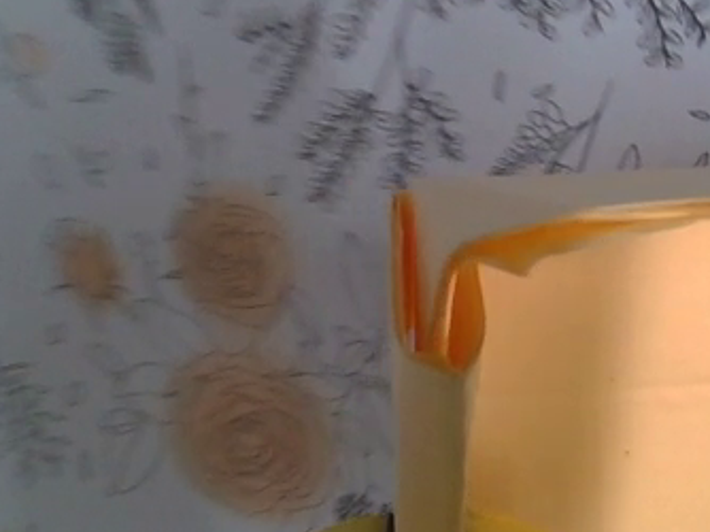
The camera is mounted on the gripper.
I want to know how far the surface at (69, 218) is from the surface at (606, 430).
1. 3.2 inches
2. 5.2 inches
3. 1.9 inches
2
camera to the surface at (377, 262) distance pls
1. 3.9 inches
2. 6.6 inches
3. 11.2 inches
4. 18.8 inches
2
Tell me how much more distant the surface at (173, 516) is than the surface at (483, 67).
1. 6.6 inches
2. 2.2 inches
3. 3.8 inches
2
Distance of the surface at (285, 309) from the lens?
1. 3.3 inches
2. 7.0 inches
2
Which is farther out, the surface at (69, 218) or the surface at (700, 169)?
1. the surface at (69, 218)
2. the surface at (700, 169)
1
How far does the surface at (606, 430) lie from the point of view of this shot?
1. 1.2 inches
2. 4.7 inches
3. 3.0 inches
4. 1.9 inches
2
